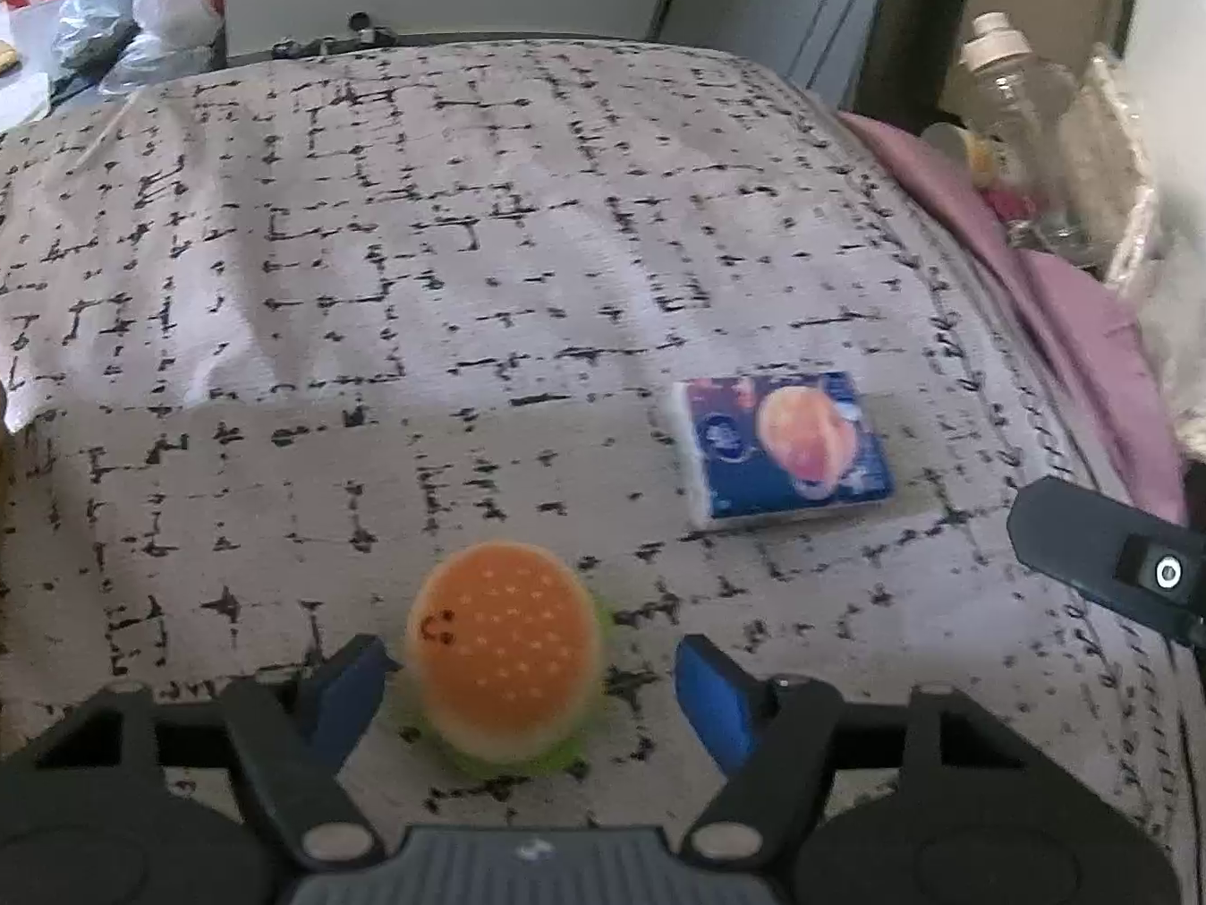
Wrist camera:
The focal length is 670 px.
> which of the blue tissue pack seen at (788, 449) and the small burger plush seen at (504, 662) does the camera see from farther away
blue tissue pack
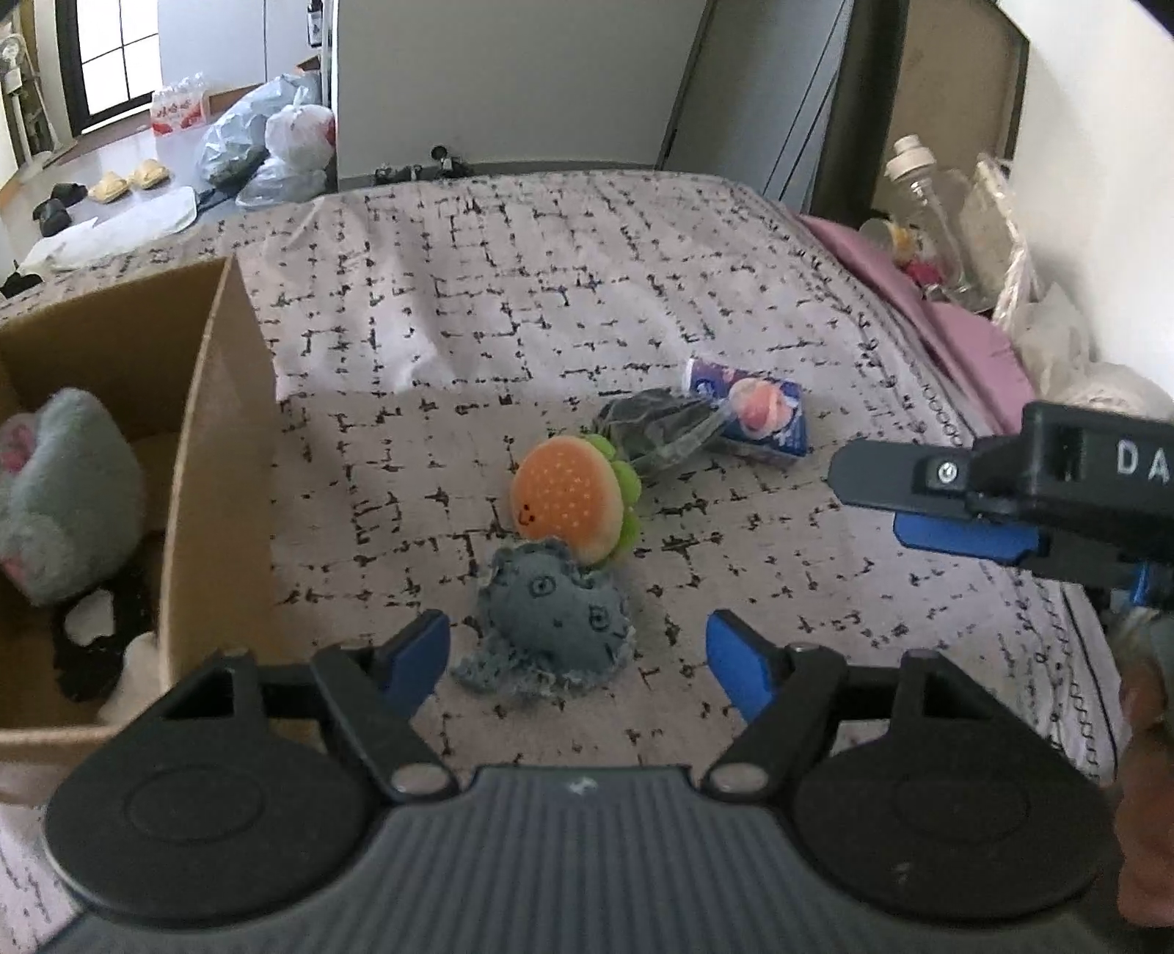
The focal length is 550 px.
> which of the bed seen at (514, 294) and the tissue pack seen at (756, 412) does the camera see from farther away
bed
